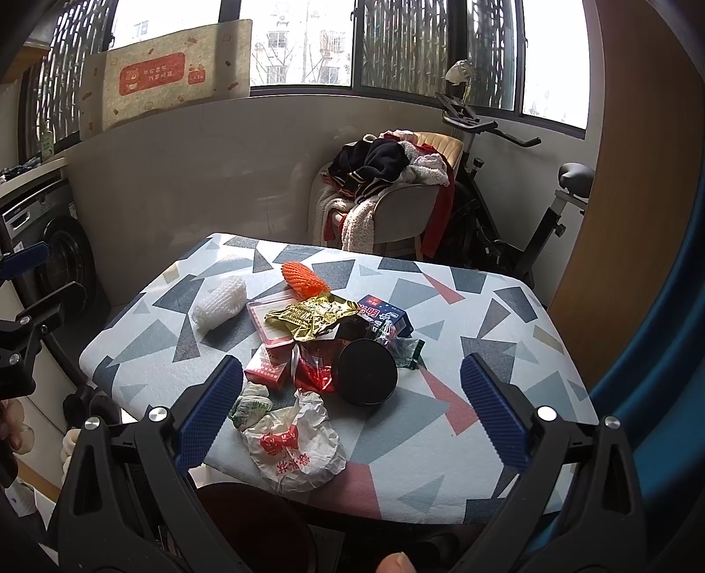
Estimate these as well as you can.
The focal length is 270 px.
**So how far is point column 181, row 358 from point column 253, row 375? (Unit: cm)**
around 15.7 centimeters

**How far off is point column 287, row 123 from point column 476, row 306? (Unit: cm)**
around 118.9 centimeters

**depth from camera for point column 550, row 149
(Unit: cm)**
around 93.0 centimeters

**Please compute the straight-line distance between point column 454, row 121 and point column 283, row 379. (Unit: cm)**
around 113.6 centimeters

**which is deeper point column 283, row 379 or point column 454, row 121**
point column 454, row 121

